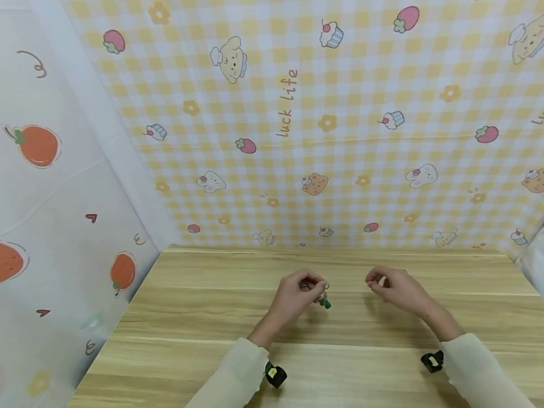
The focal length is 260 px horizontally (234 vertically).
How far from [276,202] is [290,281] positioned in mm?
252

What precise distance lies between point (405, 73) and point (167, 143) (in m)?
0.52

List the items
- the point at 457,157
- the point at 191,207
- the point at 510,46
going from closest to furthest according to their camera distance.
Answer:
the point at 510,46, the point at 457,157, the point at 191,207

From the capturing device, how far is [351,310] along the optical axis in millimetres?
605

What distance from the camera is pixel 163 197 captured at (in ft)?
2.35

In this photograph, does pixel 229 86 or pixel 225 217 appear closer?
pixel 229 86

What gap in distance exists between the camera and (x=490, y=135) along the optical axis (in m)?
0.53

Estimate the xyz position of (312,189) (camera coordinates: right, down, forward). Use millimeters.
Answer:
(101, -39, 654)

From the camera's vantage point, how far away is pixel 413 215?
2.234 feet

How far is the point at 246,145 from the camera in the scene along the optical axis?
0.59m

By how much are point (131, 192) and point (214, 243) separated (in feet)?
0.91

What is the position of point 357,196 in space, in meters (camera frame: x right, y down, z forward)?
(0.219, -0.022, 0.662)

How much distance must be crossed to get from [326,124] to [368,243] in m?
0.40

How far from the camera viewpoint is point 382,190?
640 millimetres

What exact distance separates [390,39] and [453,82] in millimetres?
150

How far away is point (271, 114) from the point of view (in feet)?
1.77

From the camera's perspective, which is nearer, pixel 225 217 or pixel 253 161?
pixel 253 161

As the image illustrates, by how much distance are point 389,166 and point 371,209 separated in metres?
0.14

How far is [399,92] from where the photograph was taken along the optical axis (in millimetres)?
501

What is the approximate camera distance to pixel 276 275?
2.318ft

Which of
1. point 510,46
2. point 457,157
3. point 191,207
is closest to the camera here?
point 510,46

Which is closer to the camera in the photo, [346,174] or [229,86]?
[229,86]

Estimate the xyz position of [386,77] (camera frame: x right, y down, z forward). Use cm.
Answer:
(21.4, -26.4, 48.4)
